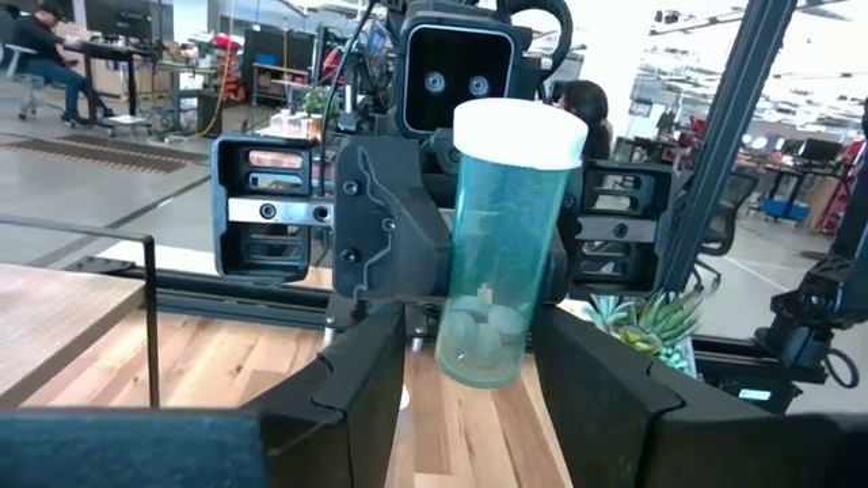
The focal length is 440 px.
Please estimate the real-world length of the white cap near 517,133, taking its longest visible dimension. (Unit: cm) Somewhere around 2.7cm.
